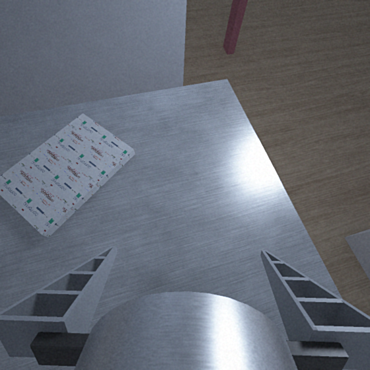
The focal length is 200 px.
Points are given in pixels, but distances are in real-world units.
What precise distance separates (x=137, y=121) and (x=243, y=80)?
1.769 metres

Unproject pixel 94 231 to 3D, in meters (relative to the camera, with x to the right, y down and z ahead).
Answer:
(-0.136, 0.070, 0.303)

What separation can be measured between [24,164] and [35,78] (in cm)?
54.1

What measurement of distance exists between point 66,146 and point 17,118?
0.136m

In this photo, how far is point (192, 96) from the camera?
1.397 ft

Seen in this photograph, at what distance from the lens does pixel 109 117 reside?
39.3 centimetres

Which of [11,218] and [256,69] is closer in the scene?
[11,218]

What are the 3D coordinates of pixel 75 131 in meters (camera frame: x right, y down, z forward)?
(-0.192, -0.094, 0.356)

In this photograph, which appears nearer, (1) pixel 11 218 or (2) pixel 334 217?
(1) pixel 11 218

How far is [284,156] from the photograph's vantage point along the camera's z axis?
4.955 ft

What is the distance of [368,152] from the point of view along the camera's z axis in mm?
1564

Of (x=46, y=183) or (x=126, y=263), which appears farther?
(x=46, y=183)

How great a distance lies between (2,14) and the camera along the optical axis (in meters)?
0.522

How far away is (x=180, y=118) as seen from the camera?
0.400 metres

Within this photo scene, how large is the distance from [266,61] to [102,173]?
7.267 ft

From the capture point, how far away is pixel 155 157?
1.182 ft

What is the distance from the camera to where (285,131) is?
5.290ft
